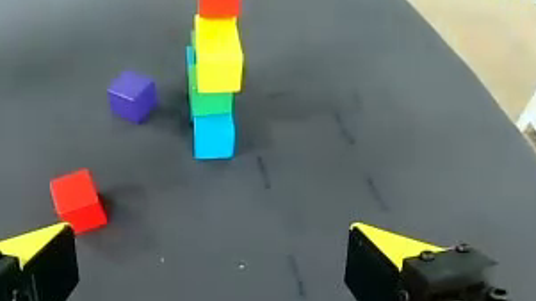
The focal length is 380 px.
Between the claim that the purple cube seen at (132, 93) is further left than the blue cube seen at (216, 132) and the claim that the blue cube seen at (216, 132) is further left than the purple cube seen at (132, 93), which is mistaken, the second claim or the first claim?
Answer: the second claim
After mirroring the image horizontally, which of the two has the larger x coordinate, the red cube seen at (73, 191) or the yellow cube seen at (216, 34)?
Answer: the red cube
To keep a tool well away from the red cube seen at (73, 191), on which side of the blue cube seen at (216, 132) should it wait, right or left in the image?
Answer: right
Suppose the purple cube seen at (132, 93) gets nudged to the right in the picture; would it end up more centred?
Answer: yes
